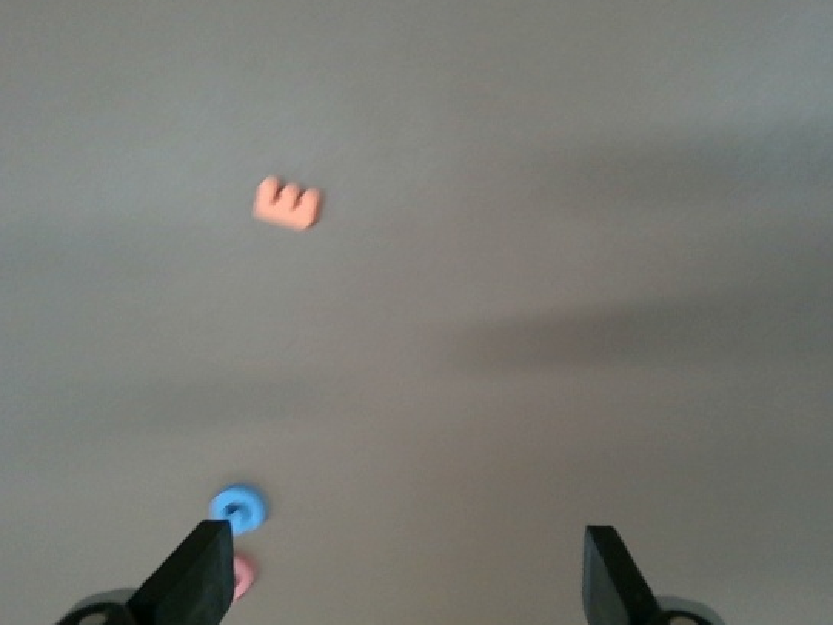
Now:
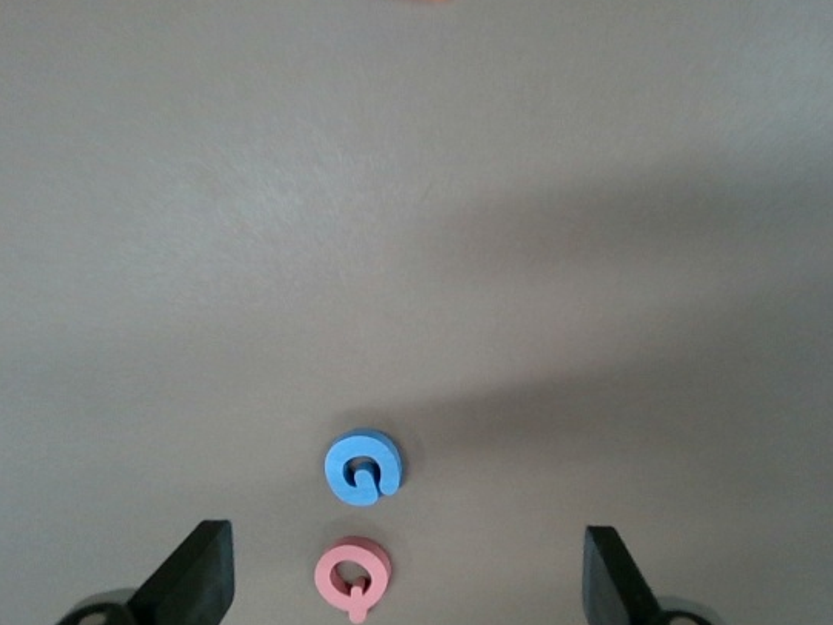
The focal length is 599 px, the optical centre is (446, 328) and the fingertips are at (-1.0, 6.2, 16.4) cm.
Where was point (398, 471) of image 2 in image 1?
[263, 512]
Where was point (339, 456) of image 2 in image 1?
[221, 501]
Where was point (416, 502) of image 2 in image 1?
[275, 532]
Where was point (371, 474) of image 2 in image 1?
[243, 514]
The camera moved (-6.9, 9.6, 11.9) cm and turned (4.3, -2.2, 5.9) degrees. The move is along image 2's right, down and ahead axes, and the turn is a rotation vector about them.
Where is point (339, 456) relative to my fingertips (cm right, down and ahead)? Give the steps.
Match in image 1: (221, 501)
Lens distortion: small
Corrected for the turn = (221, 501) rotated by (-4.3, 2.2, -5.9) degrees = (263, 570)
Parallax in y = 570 - 456 = 114 px
Pixels from centre = 570 - 328 = 242 px
Depth = (focal length * move down - pixels from centre * move ahead) / parallax = (599 * 9.6 - 242 * 11.9) / 114 = (5750.4 - 2879.8) / 114 = 2870.6 / 114 = 25.2 cm
Right of the camera = (x - centre x) * depth / focal length = (339 - 446) * 25.2 / 599 = -4.5 cm
Down from the camera = (y - centre y) * depth / focal length = (456 - 328) * 25.2 / 599 = 5.4 cm
Offset = (right, down, depth) - fingertips = (-4.5, 5.4, 25.2) - (-1.0, 6.2, 16.4) = (-3.5, -0.8, 8.8) cm
Would closing now pinch that exact spot? no
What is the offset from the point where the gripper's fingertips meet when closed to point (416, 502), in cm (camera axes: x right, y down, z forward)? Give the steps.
Match in image 1: (275, 532)
Lens distortion: small
Corrected for the turn = (275, 532) rotated by (-4.3, 2.2, -5.9) degrees = (319, 597)
Parallax in x = 319 - 416 = -97 px
Pixels from centre = 319 - 446 = -127 px
Depth = (focal length * move right - pixels from centre * move ahead) / parallax = (599 * (-6.9) - (-127) * 11.9) / (-97) = (-4133.1 - (-1511.3)) / (-97) = -2621.8 / (-97) = 27.0 cm
Right of the camera = (x - centre x) * depth / focal length = (416 - 446) * 27.0 / 599 = -1.4 cm
Down from the camera = (y - centre y) * depth / focal length = (502 - 328) * 27.0 / 599 = 7.8 cm
Offset = (right, down, depth) - fingertips = (-1.4, 7.8, 27.0) - (-1.0, 6.2, 16.4) = (-0.4, 1.6, 10.6) cm
Would closing now pinch that exact spot? no
